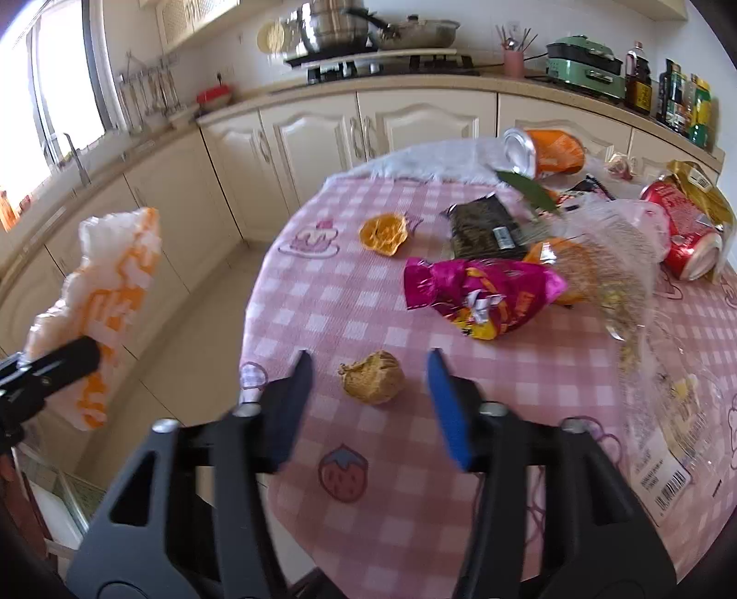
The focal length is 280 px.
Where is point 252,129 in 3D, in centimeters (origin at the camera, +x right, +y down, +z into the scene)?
(-45.4, -59.9, 91.6)

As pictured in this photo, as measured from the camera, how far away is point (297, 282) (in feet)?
0.632

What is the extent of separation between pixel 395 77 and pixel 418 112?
4.72 inches

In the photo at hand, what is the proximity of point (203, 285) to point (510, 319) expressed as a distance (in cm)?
144.1

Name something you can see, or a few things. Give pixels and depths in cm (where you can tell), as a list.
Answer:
- orange peel (383,233): 21.0 cm
- red can (682,233)
- magenta wrapper (479,295): 13.1 cm
- round pink checked table (323,323): 16.3 cm
- orange can (544,151): 22.7 cm
- dark packet (486,226): 18.4 cm

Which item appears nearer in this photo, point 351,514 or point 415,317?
point 351,514

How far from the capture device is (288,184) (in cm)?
105.9

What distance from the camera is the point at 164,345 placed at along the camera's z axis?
1.060m

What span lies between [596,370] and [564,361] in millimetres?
21

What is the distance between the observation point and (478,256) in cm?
16.7

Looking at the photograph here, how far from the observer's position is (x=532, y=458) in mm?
61

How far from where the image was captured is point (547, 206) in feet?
0.480

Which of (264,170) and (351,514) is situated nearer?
(351,514)

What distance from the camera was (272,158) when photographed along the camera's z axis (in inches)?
38.84

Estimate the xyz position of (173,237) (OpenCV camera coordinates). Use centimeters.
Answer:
(-87.4, -21.0, 103.7)

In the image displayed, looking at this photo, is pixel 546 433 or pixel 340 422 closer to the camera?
pixel 546 433

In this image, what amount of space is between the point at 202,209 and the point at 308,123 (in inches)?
27.63

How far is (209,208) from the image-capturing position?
119.3cm
